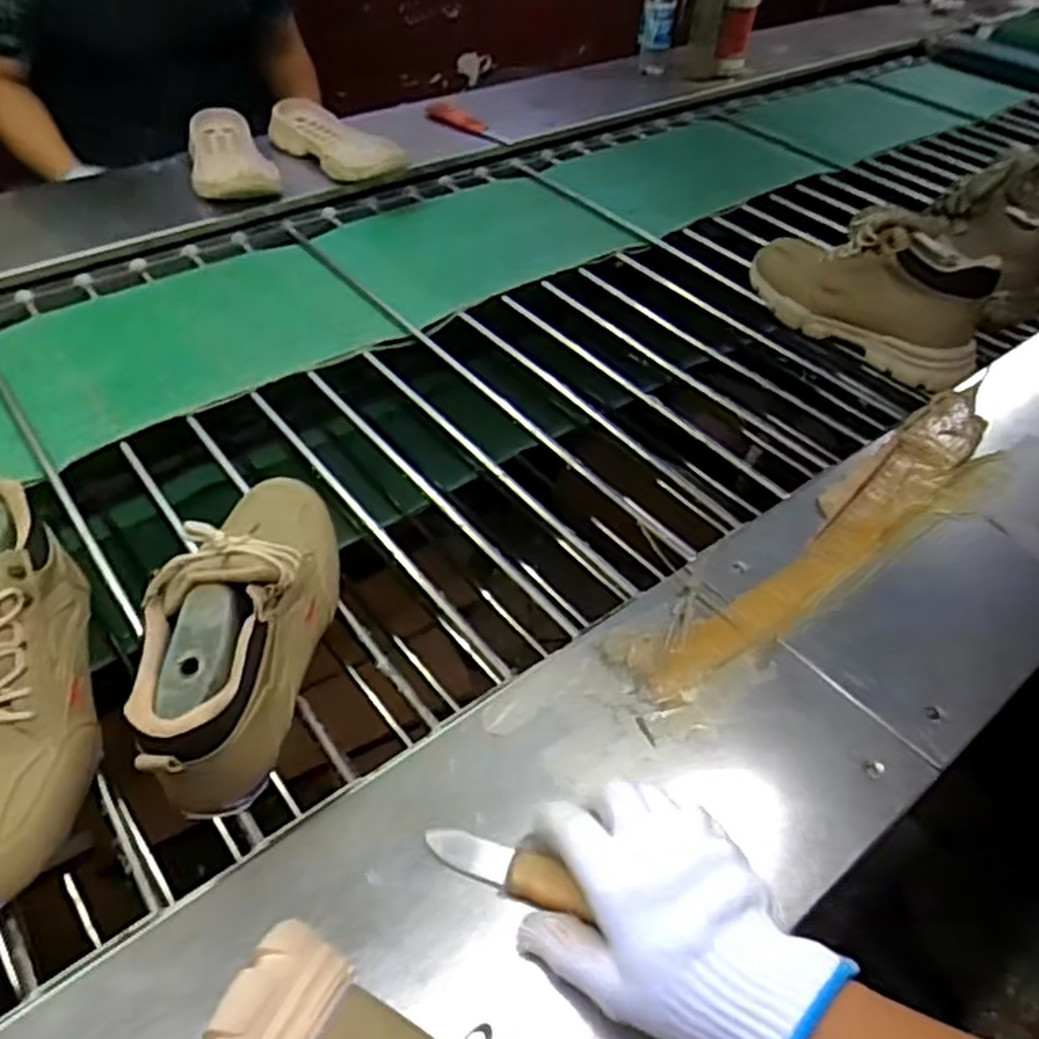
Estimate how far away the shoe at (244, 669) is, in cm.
57.6
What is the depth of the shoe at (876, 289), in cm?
92.9
